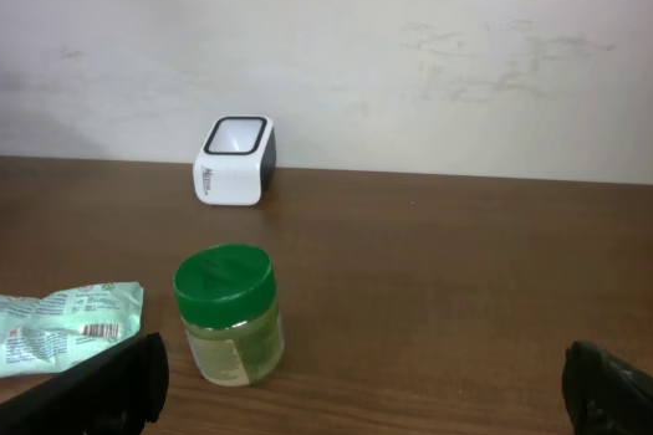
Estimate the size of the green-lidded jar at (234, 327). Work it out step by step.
Real span: about 10.1 cm
Edges: (216, 246), (247, 384)
Span in the image = sqrt((247 - 216)^2 + (384 - 246)^2) = 141 px
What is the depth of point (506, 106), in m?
0.566
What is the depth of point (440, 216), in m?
0.509
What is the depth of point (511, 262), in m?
0.421
